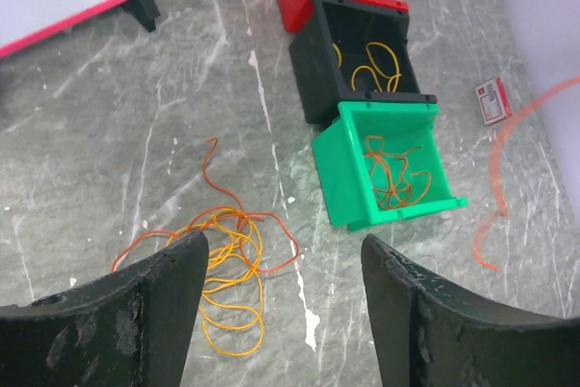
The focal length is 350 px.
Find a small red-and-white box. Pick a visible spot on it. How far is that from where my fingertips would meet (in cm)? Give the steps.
Where the fingertips would meet: pixel (283, 236), depth ≈ 14.9 cm
Small red-and-white box: pixel (490, 92), depth ≈ 56.7 cm
Forward = object depth − fingertip depth = 56.7 − 14.9 = 41.8 cm
Right of the fingertips ≈ 32.2 cm
Down from the fingertips ≈ -18.7 cm
Total distance = √(forward² + right² + down²) = √(41.8² + 32.2² + (-18.7)²) = 56.0 cm
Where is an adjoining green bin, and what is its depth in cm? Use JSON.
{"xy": [395, 121], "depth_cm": 39.0}
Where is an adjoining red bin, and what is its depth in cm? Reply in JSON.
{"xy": [297, 16], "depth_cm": 39.4}
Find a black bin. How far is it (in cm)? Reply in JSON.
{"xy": [352, 28], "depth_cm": 40.9}
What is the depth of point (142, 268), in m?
0.099
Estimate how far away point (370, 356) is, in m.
0.367
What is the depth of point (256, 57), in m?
0.393
